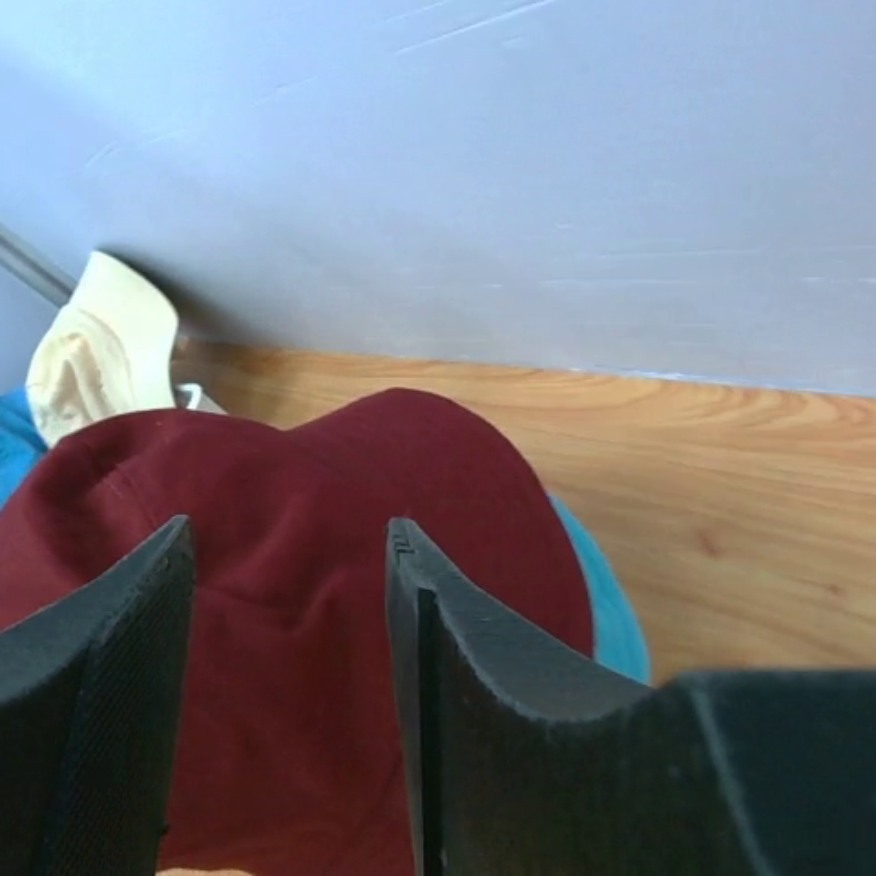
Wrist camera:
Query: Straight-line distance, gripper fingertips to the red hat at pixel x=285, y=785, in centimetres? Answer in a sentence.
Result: The distance from the fingertips to the red hat at pixel x=285, y=785 is 10.4 cm.
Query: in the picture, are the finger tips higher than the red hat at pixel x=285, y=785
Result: Yes.
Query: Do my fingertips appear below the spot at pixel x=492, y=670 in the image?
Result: No.
